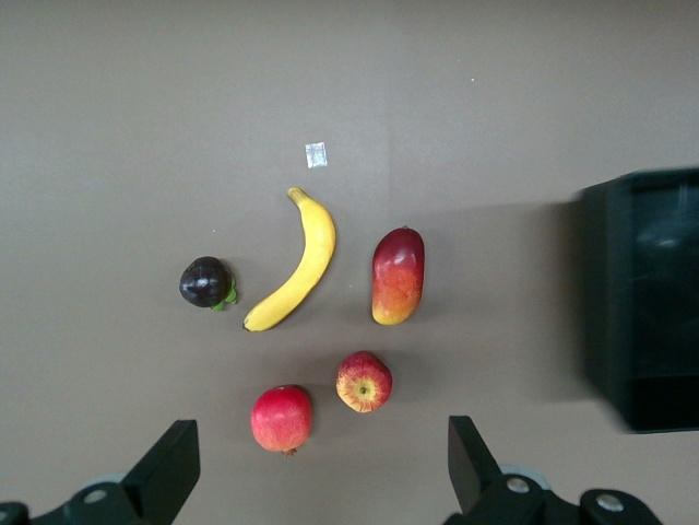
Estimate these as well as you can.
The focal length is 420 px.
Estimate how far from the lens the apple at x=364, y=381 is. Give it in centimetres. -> 51.0
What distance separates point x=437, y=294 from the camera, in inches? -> 21.9
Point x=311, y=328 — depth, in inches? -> 22.2
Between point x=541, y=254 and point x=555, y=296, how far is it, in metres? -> 0.061
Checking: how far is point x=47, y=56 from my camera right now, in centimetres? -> 52.0
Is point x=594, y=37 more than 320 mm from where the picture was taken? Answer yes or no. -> Yes
